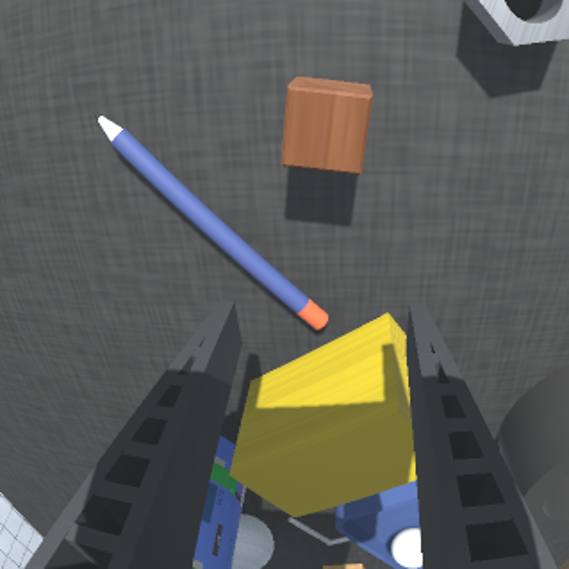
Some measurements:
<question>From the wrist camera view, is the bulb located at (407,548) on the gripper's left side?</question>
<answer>No.</answer>
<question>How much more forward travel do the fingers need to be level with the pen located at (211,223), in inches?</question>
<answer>Approximately 1.7 inches.</answer>
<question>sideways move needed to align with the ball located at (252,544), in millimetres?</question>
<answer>Left: 56 millimetres.</answer>
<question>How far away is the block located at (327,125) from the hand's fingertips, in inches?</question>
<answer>Approximately 2.2 inches.</answer>
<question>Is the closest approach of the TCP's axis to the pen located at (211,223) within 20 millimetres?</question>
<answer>No.</answer>
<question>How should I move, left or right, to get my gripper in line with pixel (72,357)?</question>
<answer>Left.</answer>
